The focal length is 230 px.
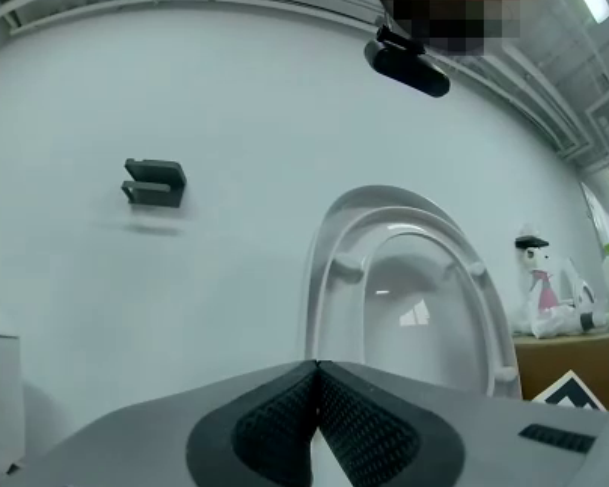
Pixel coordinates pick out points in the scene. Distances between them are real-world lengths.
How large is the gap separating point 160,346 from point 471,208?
4.565 ft

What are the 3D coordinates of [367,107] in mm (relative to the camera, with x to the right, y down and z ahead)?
(311, -693, 1036)

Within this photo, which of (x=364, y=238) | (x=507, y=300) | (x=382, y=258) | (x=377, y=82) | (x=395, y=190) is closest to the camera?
(x=364, y=238)

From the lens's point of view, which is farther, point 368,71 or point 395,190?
point 368,71

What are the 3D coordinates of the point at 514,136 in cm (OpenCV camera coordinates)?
(192.7, -101.9, 151.8)

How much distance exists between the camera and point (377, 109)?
1.053 metres

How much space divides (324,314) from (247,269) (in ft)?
1.280

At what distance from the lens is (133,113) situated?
74.3cm

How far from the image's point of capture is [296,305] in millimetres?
639

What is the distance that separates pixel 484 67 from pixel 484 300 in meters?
2.395

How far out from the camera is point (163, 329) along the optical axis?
54.1 centimetres

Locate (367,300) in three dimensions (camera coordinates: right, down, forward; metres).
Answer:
(0.108, 0.099, 0.376)

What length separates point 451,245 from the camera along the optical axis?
40.7 centimetres

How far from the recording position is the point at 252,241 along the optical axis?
67.7cm

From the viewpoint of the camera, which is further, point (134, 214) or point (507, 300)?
point (507, 300)

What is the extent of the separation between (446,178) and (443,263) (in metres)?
0.805

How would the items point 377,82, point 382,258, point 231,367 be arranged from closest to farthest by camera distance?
point 382,258, point 231,367, point 377,82

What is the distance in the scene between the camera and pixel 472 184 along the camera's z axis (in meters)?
1.055

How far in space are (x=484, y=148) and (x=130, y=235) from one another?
1974 millimetres

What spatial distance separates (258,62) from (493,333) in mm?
1412

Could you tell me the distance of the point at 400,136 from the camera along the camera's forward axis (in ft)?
3.345

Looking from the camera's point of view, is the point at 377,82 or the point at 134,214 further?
the point at 377,82

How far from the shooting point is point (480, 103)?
1510mm
